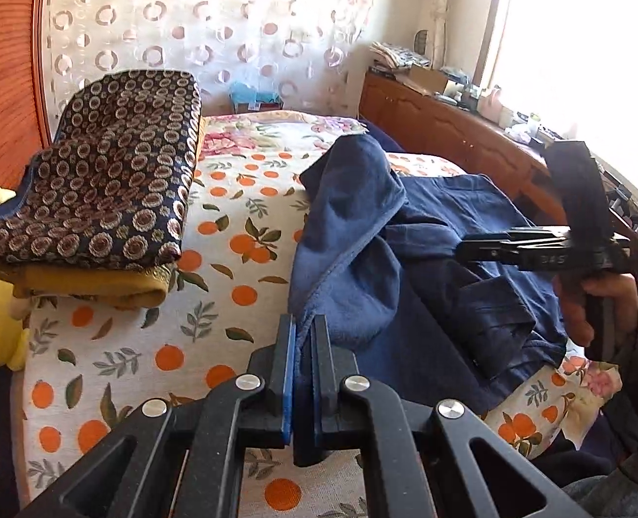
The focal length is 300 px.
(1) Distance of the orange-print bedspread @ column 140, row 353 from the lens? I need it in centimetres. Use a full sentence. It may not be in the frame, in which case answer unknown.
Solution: Measured from the camera, the orange-print bedspread @ column 140, row 353 is 17.8 centimeters away.
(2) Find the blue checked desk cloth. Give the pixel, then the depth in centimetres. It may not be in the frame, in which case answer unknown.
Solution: unknown
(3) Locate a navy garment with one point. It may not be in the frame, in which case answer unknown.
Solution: column 434, row 264
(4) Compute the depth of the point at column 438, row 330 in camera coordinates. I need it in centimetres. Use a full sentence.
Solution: The range from the camera to the point at column 438, row 330 is 22.7 centimeters.
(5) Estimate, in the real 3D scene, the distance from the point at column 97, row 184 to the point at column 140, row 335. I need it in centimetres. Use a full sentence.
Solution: Between the point at column 97, row 184 and the point at column 140, row 335, the distance is 13.3 centimeters.
